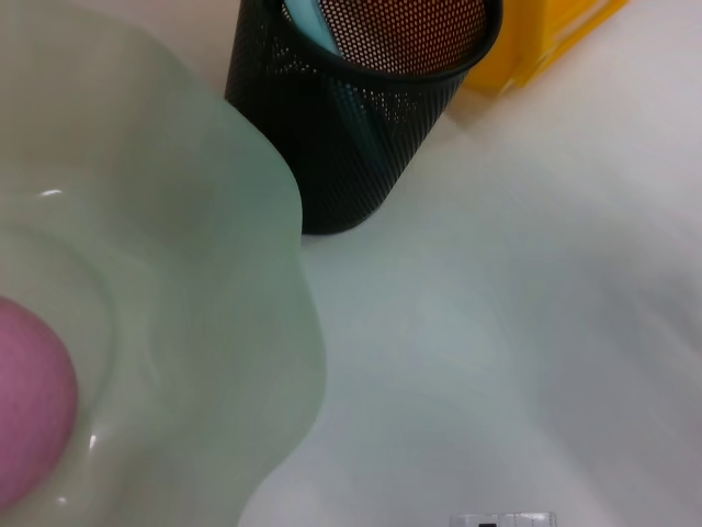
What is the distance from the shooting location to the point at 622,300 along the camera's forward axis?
0.315 meters

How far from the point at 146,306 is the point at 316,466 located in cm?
8.6

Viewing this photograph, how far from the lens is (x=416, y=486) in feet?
0.833

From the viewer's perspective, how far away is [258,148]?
0.228 meters

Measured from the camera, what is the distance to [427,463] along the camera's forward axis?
25.9cm

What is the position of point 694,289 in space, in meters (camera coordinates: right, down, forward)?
(0.172, 0.011, 0.330)

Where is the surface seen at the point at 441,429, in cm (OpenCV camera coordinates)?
(3.9, 6.5, 26.6)

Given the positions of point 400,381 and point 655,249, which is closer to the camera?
point 400,381

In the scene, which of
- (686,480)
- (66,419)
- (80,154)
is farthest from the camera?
(686,480)

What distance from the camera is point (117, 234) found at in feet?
0.837

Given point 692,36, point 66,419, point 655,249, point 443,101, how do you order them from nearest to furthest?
1. point 66,419
2. point 443,101
3. point 655,249
4. point 692,36

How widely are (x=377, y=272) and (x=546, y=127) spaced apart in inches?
5.17

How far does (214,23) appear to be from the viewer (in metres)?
0.316

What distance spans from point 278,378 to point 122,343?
0.071 metres

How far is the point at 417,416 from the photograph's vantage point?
0.870ft

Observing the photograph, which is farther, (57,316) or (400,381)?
(400,381)

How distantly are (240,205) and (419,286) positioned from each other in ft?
0.311

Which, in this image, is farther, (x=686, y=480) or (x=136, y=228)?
(x=686, y=480)

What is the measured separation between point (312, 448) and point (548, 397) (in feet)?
0.346

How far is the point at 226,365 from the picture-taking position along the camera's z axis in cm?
22.0

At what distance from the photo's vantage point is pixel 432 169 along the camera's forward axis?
31.7 cm

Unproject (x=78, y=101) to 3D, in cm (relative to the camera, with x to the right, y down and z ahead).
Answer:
(-9.5, -5.9, 24.3)

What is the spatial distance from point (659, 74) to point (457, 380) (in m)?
0.235
